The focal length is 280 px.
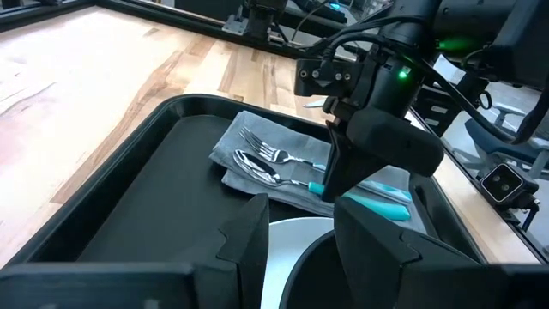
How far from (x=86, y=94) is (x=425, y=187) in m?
0.443

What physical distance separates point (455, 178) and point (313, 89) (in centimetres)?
31.5

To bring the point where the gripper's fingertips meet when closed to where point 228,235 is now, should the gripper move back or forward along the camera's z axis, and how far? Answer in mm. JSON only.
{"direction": "back", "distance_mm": 39}

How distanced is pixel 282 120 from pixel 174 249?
0.761ft

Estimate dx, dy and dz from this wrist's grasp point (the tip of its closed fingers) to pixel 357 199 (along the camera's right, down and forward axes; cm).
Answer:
(7.7, 2.8, 19.2)

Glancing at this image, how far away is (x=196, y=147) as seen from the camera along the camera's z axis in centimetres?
31.8

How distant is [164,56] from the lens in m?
0.491

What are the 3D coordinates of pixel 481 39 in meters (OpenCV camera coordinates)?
(0.140, -0.079, 0.188)

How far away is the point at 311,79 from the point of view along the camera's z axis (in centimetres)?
24.4

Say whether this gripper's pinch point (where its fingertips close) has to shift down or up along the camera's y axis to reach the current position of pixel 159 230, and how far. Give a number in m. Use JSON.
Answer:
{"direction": "down", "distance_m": 0.041}

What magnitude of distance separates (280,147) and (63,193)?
223 millimetres

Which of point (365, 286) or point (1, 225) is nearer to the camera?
point (365, 286)

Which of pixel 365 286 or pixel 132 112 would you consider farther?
pixel 132 112

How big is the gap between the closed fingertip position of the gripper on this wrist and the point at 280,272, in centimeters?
12.5

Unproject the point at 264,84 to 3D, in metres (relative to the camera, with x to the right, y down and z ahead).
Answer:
(-0.023, -0.132, 0.512)

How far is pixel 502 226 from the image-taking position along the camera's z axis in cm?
35.5

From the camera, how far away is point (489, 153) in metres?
1.691

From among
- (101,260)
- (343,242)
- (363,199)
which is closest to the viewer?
(343,242)

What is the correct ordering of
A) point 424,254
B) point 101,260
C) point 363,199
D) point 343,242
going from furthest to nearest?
point 363,199 > point 101,260 > point 343,242 > point 424,254

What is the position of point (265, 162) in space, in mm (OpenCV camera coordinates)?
(-13, 7, 313)

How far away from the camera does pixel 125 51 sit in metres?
0.465

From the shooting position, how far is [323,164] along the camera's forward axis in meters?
0.348

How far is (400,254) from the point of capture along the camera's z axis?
6.2 cm

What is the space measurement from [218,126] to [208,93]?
0.093 m

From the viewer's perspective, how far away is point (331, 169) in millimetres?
268

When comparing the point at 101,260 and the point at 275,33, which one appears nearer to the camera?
the point at 101,260

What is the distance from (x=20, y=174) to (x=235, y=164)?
0.599 ft
